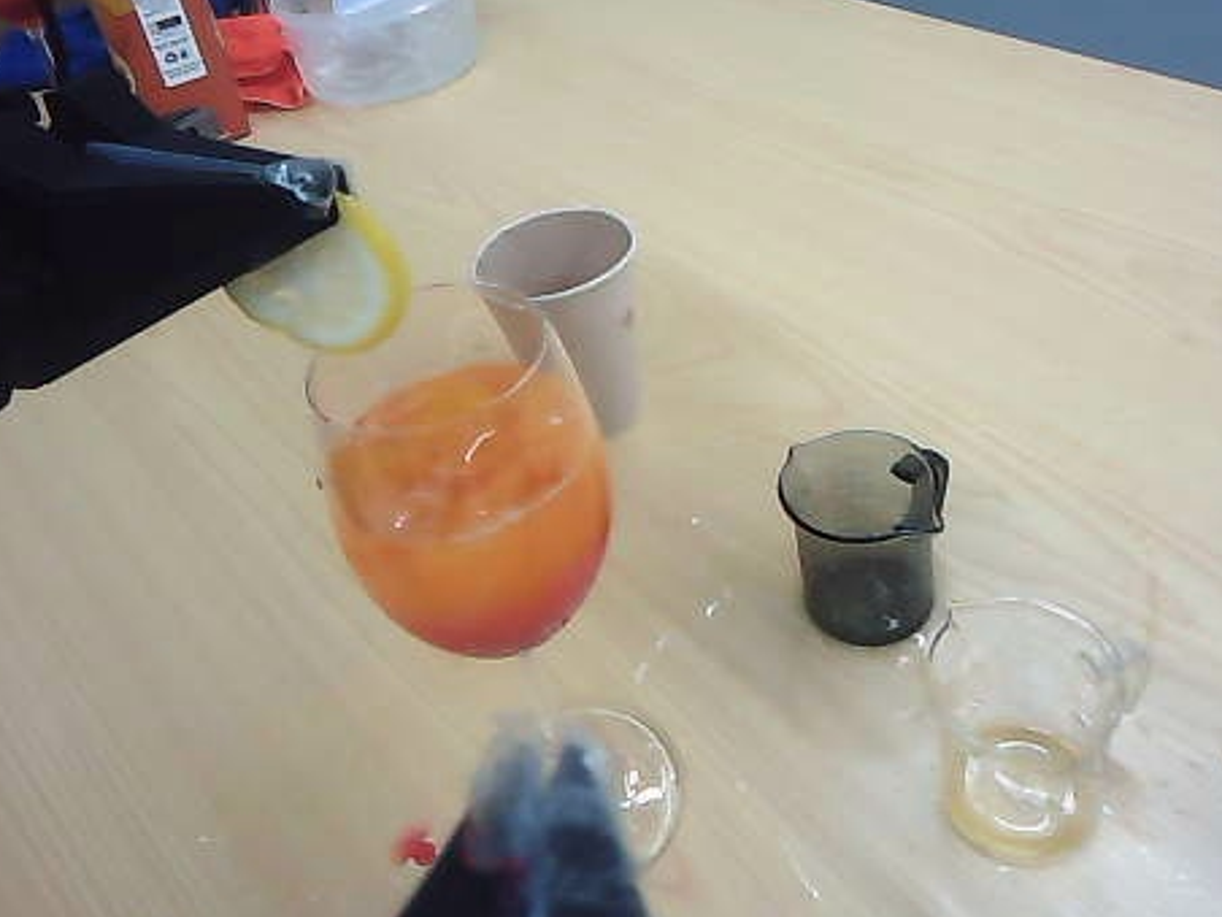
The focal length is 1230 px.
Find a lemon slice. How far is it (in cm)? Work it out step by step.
Position in the image: (333, 293)
Opposite edges: (282, 330), (394, 241)
Span in pixels = √((394 - 282)² + (330 - 241)²) = 143 px
True span ≈ 3.8 cm
Distance = focal length × true span / span in pixels = 1230 × 3.8 / 143 = 32.7 cm
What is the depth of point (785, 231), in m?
0.713
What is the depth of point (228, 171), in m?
0.289
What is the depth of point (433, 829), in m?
0.429
